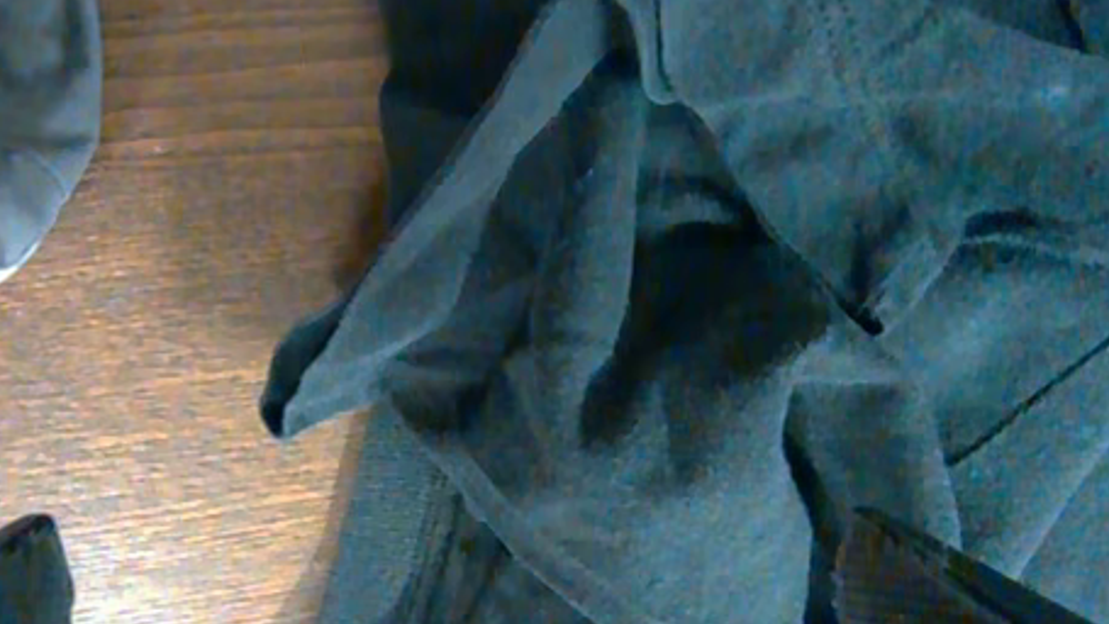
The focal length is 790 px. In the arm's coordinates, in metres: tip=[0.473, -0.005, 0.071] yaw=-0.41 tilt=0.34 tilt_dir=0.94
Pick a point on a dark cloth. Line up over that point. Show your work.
Dark cloth: pixel (800, 274)
Spot straight below the gripper: (428, 395)
Error right in the picture ≈ 0.075 m
Error up in the picture ≈ 0.025 m
Picture right, in the arm's axes = (cos(yaw), sin(yaw)) = (cos(-0.41), sin(-0.41)) = (0.917, -0.399)
Picture up, in the arm's axes = (-sin(yaw), cos(yaw)) = (0.399, 0.917)
Move = error right * picture right + error up * picture up = 0.075 * (0.917, -0.399) + 0.025 * (0.399, 0.917) = (0.079, -0.007) m
Goal = tip + move = (0.473, -0.005) + (0.079, -0.007) = (0.552, -0.012) m
Distance to move = sqrt(0.079^2 + (-0.007)^2) = 0.079 m
Lined up before the move (within 0.02 m)? 0.079 >= 0.02, so no
